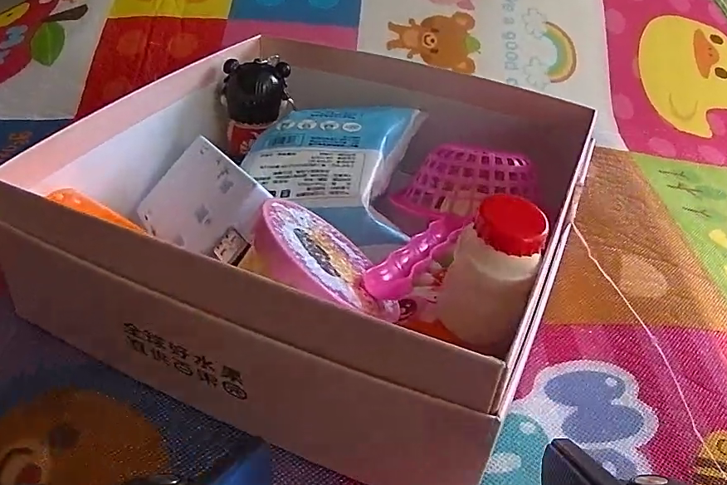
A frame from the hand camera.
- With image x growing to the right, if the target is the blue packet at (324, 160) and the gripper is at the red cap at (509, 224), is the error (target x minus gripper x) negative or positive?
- Negative
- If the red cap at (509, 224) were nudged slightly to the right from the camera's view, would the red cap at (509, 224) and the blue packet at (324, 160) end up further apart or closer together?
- Further apart
